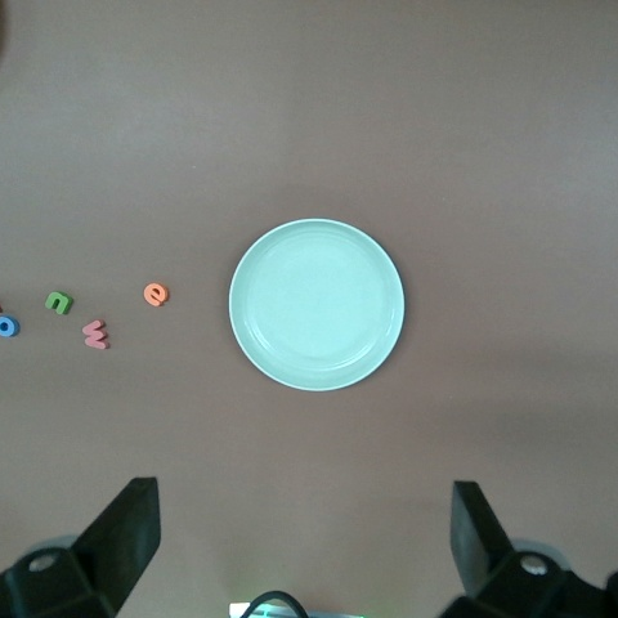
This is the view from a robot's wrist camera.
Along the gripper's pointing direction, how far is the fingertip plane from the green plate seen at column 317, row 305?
The green plate seen at column 317, row 305 is 42.6cm ahead.
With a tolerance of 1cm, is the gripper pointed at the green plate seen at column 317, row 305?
nope
